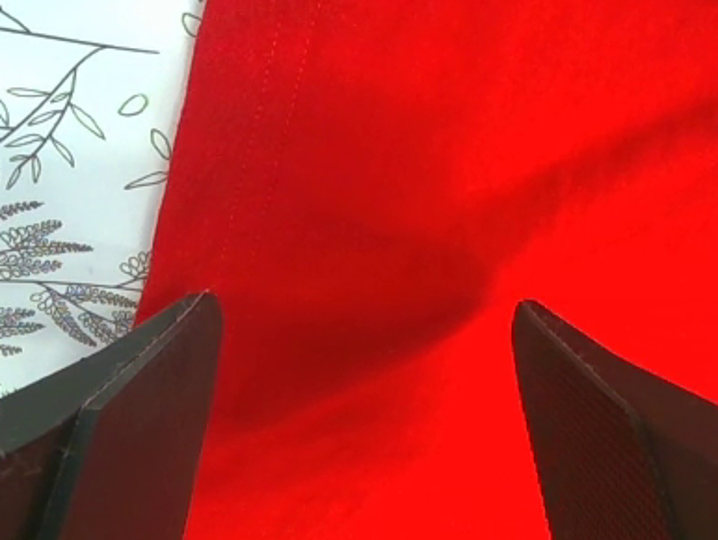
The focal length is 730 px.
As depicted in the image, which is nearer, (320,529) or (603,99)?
(603,99)

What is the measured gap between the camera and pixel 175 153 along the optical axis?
152mm

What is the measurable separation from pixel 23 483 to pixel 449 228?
116 millimetres

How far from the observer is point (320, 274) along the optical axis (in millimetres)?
168

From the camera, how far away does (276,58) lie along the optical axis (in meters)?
0.15

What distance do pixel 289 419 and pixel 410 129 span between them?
7.6 cm

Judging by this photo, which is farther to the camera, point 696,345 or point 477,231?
point 696,345

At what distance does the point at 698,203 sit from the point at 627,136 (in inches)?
1.09

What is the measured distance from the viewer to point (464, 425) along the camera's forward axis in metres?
0.19

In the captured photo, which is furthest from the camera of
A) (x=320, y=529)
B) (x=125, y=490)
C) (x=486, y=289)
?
(x=320, y=529)

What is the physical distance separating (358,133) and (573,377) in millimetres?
75

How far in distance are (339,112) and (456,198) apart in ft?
0.11

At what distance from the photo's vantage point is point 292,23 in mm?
145

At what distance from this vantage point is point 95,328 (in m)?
0.17

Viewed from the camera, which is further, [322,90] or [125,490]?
[322,90]

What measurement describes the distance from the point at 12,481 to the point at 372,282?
4.34 inches

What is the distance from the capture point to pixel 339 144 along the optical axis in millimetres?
157

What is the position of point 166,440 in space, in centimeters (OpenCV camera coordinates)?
(-3.0, 2.6, 11.5)

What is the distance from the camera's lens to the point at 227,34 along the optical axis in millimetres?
143

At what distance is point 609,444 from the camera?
90 mm

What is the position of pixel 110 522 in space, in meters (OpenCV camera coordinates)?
(-0.031, 0.031, 0.093)

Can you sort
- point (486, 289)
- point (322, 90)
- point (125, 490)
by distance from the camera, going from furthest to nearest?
1. point (486, 289)
2. point (322, 90)
3. point (125, 490)

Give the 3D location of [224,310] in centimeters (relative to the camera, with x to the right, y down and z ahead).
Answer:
(-3.0, 0.9, 16.6)
